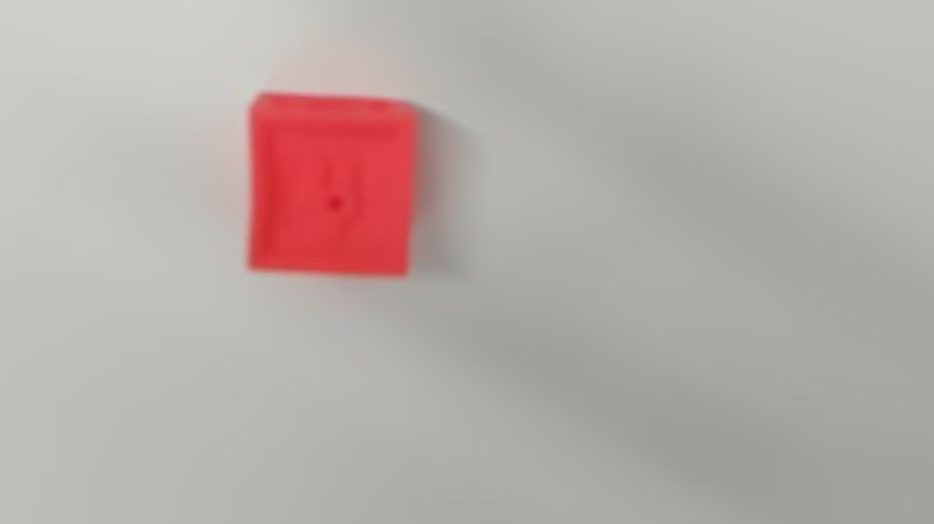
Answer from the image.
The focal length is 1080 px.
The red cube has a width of 5 centimetres.
